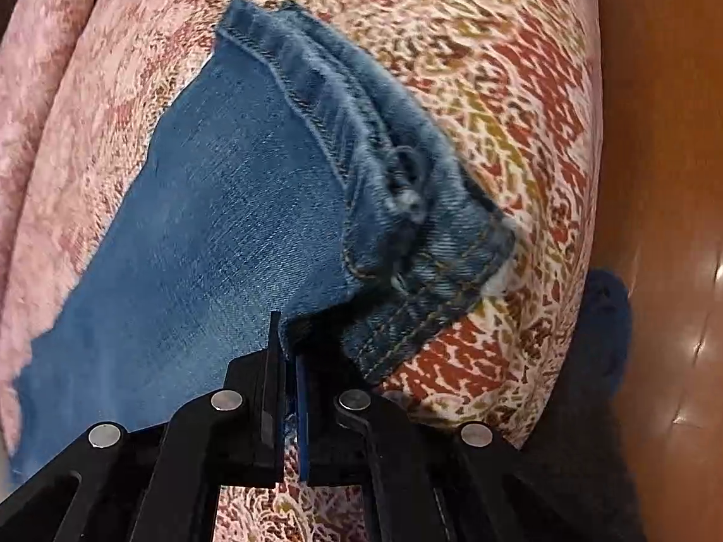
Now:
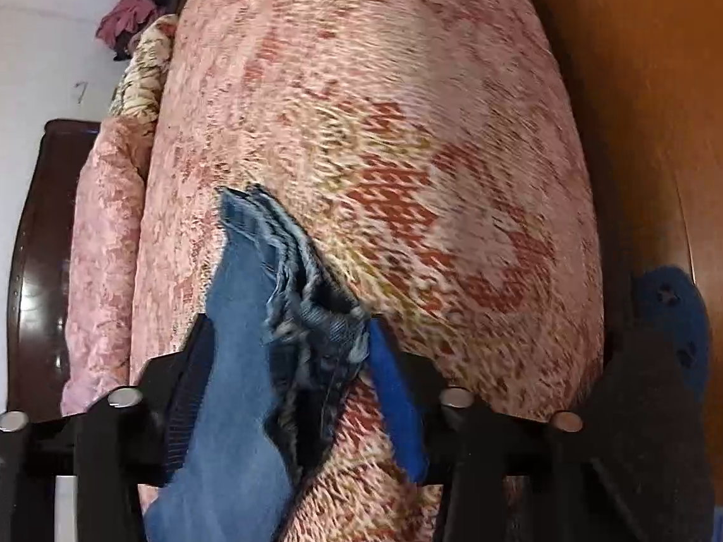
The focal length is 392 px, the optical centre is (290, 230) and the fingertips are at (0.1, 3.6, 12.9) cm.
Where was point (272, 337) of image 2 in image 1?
[391, 206]
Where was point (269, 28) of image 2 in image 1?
out of view
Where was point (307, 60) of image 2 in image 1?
out of view
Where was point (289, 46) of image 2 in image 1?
out of view
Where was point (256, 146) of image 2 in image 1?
out of view
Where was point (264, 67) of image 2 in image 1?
out of view
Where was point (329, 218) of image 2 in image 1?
[454, 67]
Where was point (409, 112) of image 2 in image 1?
out of view
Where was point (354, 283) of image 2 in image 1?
[487, 169]
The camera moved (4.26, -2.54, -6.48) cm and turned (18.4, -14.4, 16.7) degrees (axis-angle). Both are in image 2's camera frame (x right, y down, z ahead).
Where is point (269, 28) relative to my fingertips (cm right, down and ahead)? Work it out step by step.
Match in image 1: out of view, so can't triangulate
Estimated depth ≈ 26.3 cm
Right of the camera ≈ -1.6 cm
Down from the camera ≈ -15.0 cm
From the fingertips = (right, down, depth) − fingertips = (-1.6, -15.0, 26.3) − (0.1, 3.6, 12.9) = (-1.7, -18.6, 13.4) cm
Would the fingertips close on that exact spot? no
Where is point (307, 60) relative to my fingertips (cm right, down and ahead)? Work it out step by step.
Match in image 1: out of view, so can't triangulate
Estimated depth ≈ 19.7 cm
Right of the camera ≈ 0.9 cm
Down from the camera ≈ -9.1 cm
From the fingertips = (right, down, depth) − fingertips = (0.9, -9.1, 19.7) − (0.1, 3.6, 12.9) = (0.8, -12.7, 6.8) cm
Would the fingertips close on that exact spot? no
